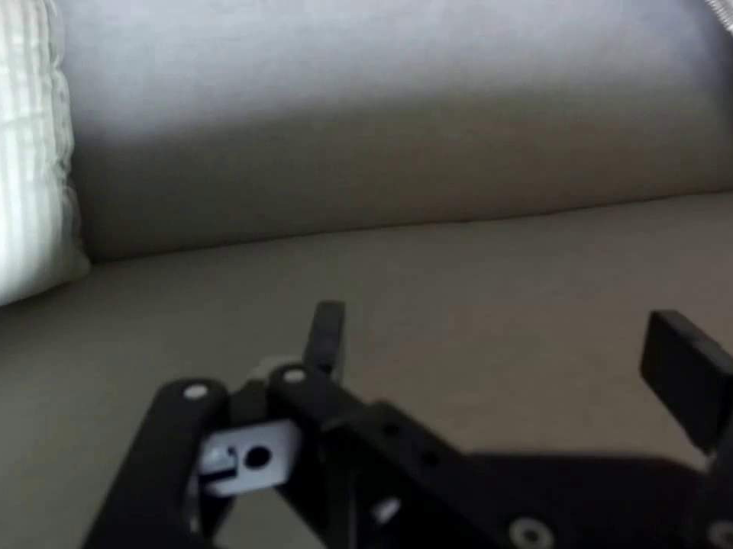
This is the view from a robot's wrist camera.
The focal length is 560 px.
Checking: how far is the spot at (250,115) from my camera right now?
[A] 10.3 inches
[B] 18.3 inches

[B]

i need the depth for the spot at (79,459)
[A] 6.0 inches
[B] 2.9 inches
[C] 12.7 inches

[C]

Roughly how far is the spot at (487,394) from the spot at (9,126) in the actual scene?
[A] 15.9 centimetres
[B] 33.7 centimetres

[B]

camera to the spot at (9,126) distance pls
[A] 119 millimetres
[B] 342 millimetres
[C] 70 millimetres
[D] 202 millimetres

[B]

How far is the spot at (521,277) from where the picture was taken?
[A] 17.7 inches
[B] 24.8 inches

[A]

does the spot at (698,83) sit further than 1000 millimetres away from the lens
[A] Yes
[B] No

[B]

